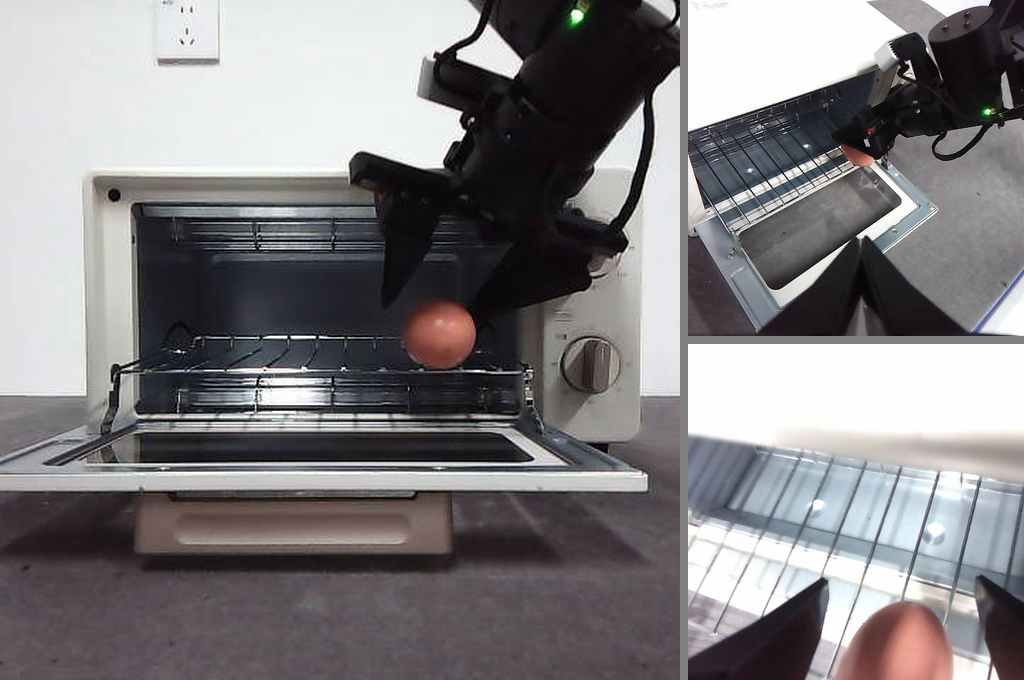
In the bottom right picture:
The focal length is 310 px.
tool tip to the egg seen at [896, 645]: 1.0 inches
